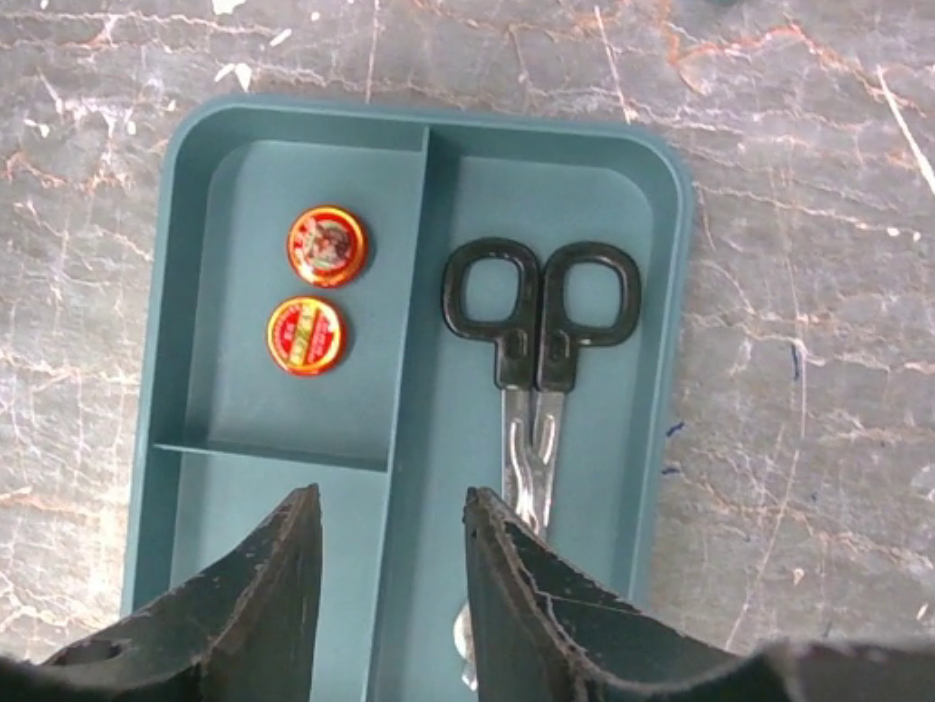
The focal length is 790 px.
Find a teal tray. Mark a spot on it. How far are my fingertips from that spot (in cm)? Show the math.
Where the fingertips would meet: at (391, 503), depth ≈ 15.0 cm
Teal tray: at (379, 429), depth ≈ 26.0 cm
Forward = object depth - fingertip depth = 26.0 - 15.0 = 11.0 cm
Right of the fingertips ≈ -0.5 cm
Down from the fingertips ≈ -1.2 cm
Distance = √(forward² + right² + down²) = √(11.0² + (-0.5)² + (-1.2)²) = 11.1 cm
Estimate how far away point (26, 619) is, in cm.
27.5
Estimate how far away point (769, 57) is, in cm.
24.4
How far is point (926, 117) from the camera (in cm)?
24.0
